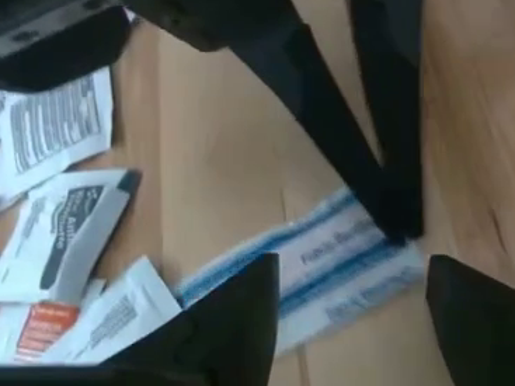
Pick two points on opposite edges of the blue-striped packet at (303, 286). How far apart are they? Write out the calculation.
Actual size ≈ 3.2 cm
Edges: (273, 230), (328, 330)
Size in the image = √((328 − 273)² + (330 − 230)²) = 114 px
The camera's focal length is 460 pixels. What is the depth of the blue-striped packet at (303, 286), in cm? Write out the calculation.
Distance = focal length × actual size / size in the image = 460 × 3.2 / 114 = 12.9 cm
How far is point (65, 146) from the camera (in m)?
0.175
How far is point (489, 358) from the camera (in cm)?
7.8
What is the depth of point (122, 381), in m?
0.036
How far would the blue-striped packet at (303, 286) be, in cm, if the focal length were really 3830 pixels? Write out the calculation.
Distance = focal length × actual size / size in the image = 3830 × 3.2 / 114 = 107.5 cm
